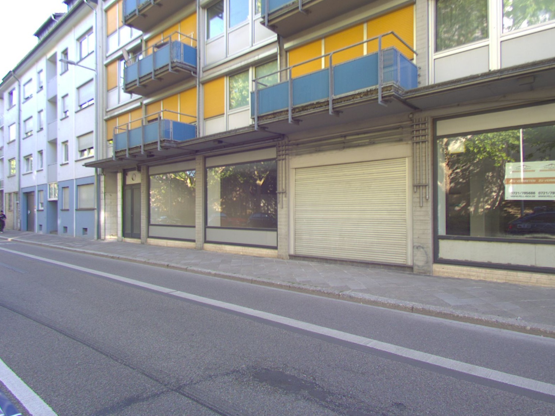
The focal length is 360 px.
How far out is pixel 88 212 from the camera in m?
19.6

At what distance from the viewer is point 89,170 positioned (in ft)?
63.7

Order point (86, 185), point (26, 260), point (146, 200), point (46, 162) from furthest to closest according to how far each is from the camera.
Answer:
point (46, 162) → point (86, 185) → point (146, 200) → point (26, 260)

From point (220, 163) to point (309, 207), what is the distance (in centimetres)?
405

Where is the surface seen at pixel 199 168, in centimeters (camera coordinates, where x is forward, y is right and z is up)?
(1313, -284, 141)

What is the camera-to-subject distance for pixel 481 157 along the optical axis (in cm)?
1187

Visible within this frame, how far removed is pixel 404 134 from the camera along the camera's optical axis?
327 inches

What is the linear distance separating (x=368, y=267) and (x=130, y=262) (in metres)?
7.62

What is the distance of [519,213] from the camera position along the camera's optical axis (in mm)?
17900

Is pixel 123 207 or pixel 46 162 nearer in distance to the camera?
pixel 123 207

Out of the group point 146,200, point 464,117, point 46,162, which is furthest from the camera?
point 46,162

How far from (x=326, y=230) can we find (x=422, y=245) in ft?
8.37

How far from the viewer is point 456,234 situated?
24.9 ft

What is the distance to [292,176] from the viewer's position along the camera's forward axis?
34.3ft

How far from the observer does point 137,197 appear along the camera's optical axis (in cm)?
1633

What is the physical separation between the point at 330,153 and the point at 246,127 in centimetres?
252

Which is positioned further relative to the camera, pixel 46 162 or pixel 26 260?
pixel 46 162

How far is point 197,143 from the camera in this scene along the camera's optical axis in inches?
454

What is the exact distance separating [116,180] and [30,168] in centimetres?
1374

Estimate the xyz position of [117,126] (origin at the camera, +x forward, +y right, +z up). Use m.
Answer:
(17.43, -7.79, 3.85)

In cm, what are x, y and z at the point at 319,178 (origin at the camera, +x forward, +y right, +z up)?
(983, 114, 78)

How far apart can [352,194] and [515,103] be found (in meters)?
3.84

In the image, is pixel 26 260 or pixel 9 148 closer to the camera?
pixel 26 260
